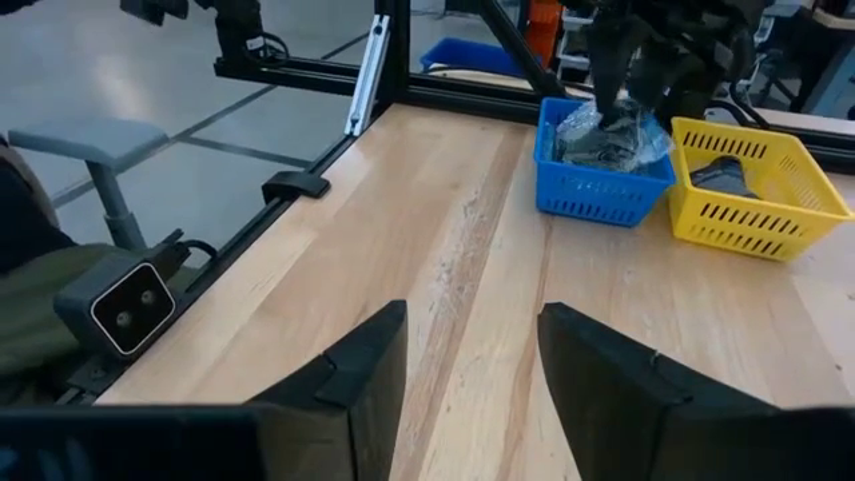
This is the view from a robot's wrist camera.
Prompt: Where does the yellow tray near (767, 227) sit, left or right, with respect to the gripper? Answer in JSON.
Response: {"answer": "right"}

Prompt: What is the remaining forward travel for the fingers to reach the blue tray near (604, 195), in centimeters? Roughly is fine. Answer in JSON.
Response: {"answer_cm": 26}

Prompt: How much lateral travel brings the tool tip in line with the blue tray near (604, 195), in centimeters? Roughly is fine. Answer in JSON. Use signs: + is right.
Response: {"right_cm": 13}

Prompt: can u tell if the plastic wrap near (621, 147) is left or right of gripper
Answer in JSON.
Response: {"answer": "right"}

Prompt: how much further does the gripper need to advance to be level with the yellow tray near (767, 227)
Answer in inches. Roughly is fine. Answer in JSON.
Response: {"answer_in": 9}

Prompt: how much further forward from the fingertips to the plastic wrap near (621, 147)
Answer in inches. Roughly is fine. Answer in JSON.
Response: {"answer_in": 11}

